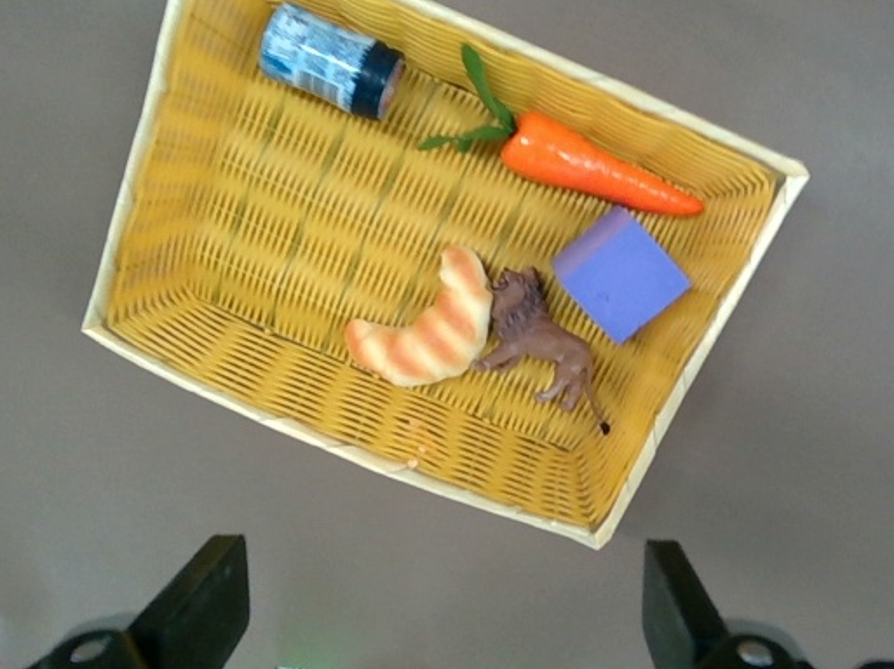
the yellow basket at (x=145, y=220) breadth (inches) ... 15.1
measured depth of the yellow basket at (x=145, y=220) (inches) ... 17.5
